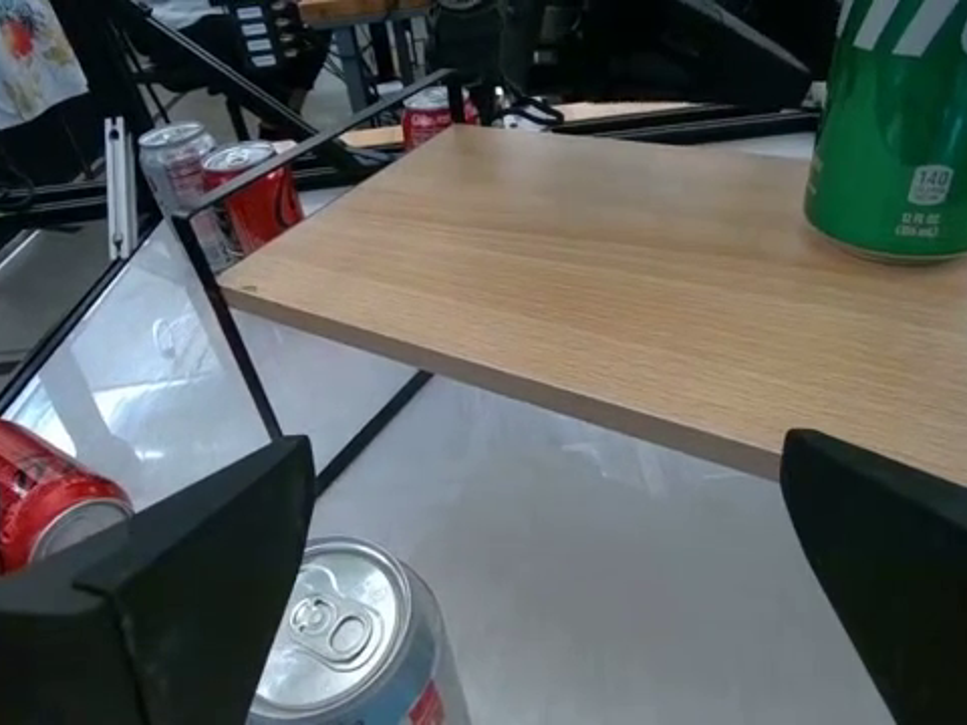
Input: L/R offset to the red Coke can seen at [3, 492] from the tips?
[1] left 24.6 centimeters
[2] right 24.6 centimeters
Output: 1
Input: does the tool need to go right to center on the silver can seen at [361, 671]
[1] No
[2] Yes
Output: 1
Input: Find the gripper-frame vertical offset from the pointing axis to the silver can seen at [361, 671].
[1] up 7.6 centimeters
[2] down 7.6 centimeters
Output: 2
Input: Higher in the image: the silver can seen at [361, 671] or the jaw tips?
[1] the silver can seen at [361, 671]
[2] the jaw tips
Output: 2
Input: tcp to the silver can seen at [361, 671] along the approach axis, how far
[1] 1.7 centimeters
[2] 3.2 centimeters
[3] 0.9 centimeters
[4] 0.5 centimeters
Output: 2
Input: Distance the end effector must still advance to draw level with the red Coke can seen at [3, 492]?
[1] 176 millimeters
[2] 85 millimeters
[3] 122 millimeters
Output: 1
